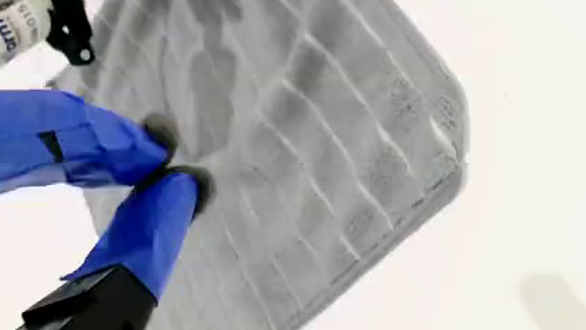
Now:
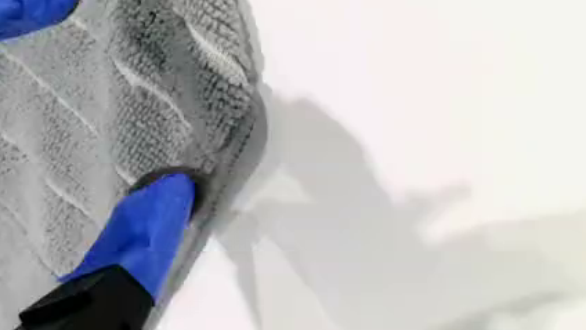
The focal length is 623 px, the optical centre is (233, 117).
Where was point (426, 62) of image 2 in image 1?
[566, 182]
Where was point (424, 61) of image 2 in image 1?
[565, 181]
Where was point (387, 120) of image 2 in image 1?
[533, 209]
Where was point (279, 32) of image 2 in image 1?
[480, 139]
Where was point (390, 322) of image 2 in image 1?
[501, 329]
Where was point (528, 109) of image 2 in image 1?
out of view
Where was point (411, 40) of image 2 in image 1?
[560, 167]
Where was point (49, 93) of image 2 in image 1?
[328, 135]
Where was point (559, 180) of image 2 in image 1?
out of view
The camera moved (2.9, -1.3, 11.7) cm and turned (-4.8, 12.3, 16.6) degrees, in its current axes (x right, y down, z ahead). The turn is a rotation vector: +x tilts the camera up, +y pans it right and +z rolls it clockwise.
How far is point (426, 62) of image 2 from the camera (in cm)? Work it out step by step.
In image 1: (566, 182)
Lens distortion: small
With the camera's turn undone = (566, 182) rotated by (4.8, -12.3, -16.6) degrees = (408, 56)
Disparity in x = 408 − 426 = -18 px
Pixels from centre = 408 − 233 = 175 px
Depth = (focal length × move right − pixels from centre × move ahead) / disparity = (623 × 2.9 − 175 × 11.7) / (-18) = (1806.7 − 2047.5) / (-18) = -240.8 / (-18) = 13.4 cm
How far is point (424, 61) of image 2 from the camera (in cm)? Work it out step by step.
In image 1: (565, 181)
Lens distortion: small
With the camera's turn undone = (565, 181) rotated by (4.8, -12.3, -16.6) degrees = (407, 55)
Disparity in x = 407 − 424 = -17 px
Pixels from centre = 407 − 233 = 174 px
Depth = (focal length × move right − pixels from centre × move ahead) / disparity = (623 × 2.9 − 174 × 11.7) / (-17) = (1806.7 − 2035.8) / (-17) = -229.1 / (-17) = 13.5 cm
